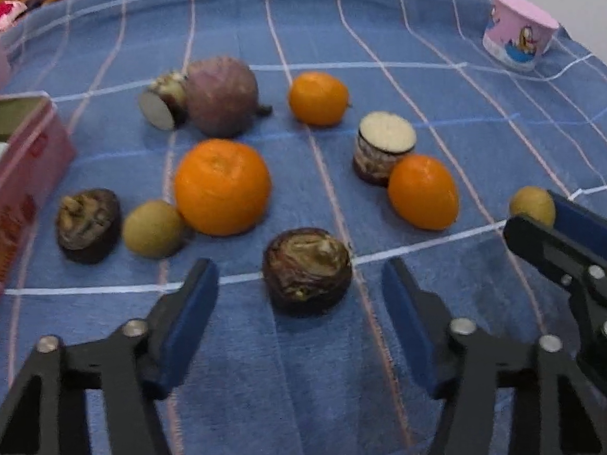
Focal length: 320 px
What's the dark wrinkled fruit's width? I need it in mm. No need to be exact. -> 35 mm
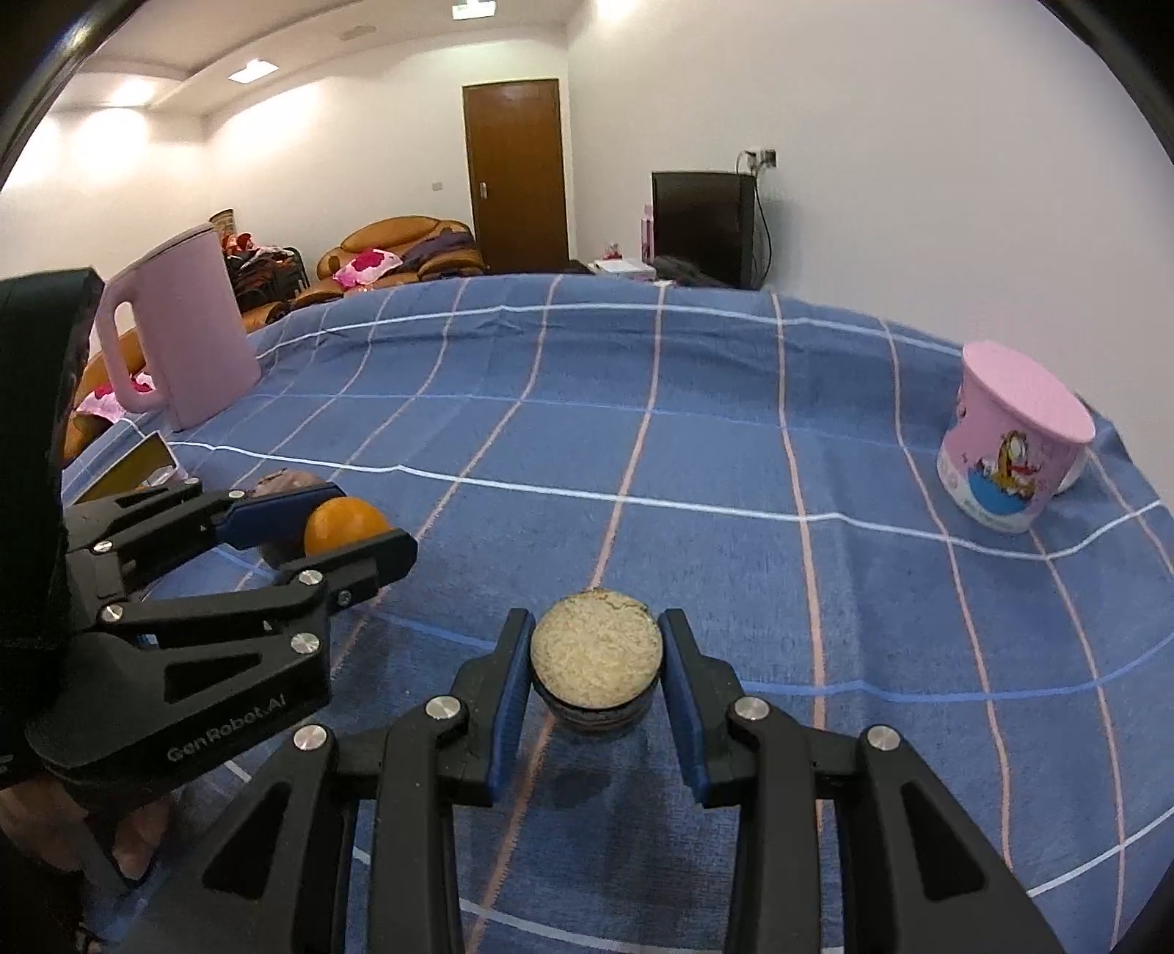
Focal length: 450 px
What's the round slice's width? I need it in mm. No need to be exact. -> 32 mm
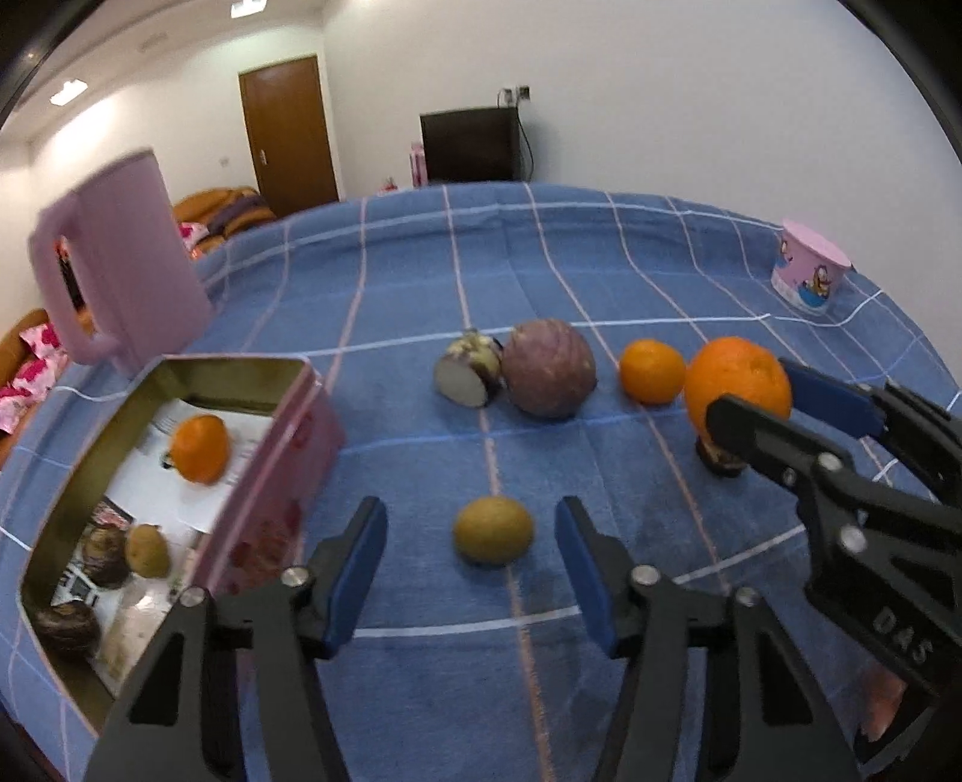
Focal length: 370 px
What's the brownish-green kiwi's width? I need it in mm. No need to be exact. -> 30 mm
